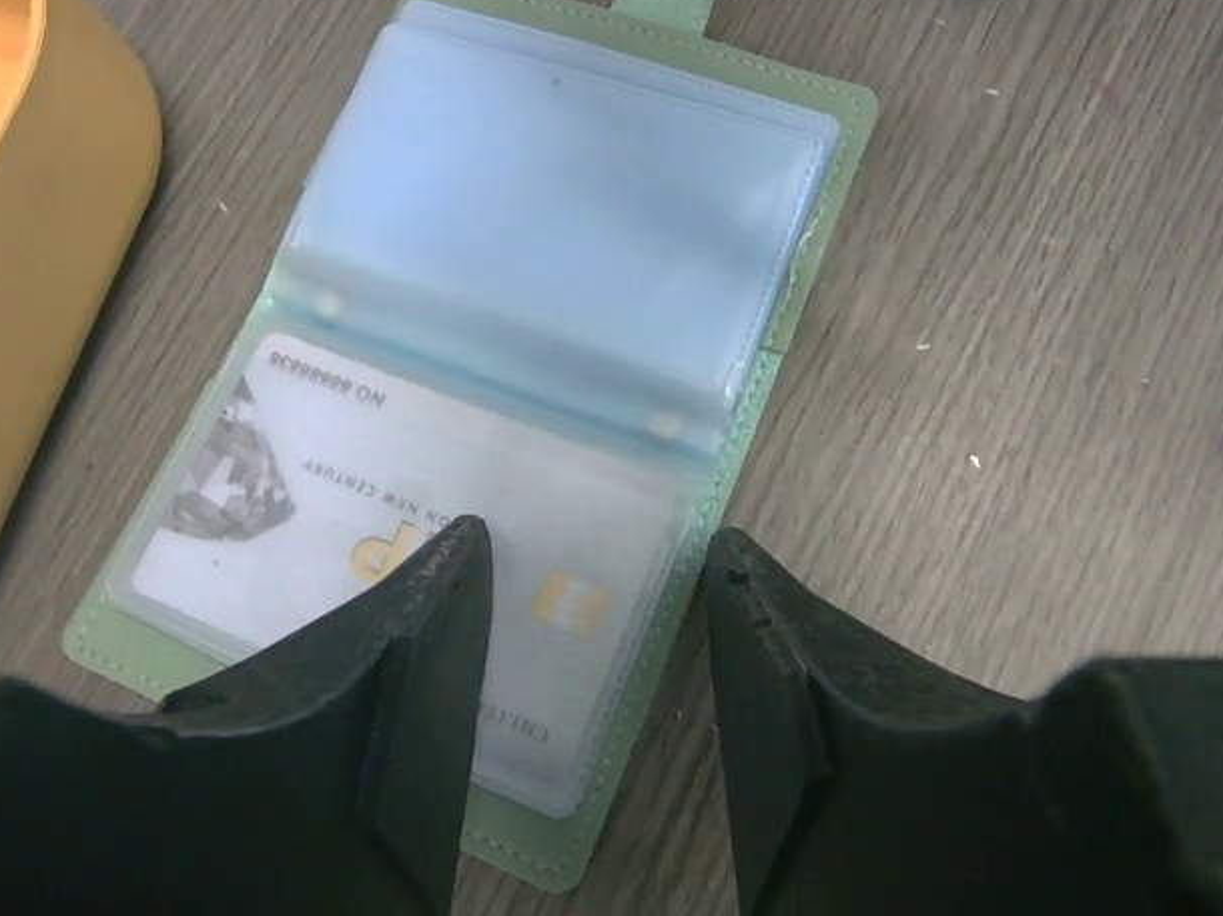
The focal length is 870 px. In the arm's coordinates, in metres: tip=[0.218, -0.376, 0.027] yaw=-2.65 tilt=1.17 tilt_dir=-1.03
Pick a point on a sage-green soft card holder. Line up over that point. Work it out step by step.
Sage-green soft card holder: pixel (359, 339)
Spot straight below the gripper: (599, 547)
Offset right in the picture ≈ -0.045 m
Offset up in the picture ≈ 0.040 m
Picture right, in the arm's axes = (cos(yaw), sin(yaw)) = (cos(-2.65), sin(-2.65)) = (-0.882, -0.472)
Picture up, in the arm's axes = (-sin(yaw), cos(yaw)) = (0.472, -0.882)
Move = offset right · picture right + offset up · picture up = -0.045 · (-0.882, -0.472) + 0.040 · (0.472, -0.882) = (0.059, -0.014) m
New position = tip + move = (0.218, -0.376) + (0.059, -0.014) = (0.277, -0.390) m
Distance to move = √(0.059² + (-0.014)²) = 0.061 m
Lined up before moving (within 0.02 m)? 0.061 ≥ 0.02, so no
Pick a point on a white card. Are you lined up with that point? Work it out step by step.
White card: pixel (347, 460)
Spot straight below the gripper: (599, 547)
Offset right in the picture ≈ -0.046 m
Offset up in the picture ≈ 0.016 m
Picture right, in the arm's axes = (cos(yaw), sin(yaw)) = (cos(-2.65), sin(-2.65)) = (-0.882, -0.472)
Picture up, in the arm's axes = (-sin(yaw), cos(yaw)) = (0.472, -0.882)
Move = offset right · picture right + offset up · picture up = -0.046 · (-0.882, -0.472) + 0.016 · (0.472, -0.882) = (0.048, 0.008) m
New position = tip + move = (0.218, -0.376) + (0.048, 0.008) = (0.266, -0.368) m
Distance to move = √(0.048² + 0.008²) = 0.049 m
Lined up (within 0.02 m)? 0.049 ≥ 0.02, so no
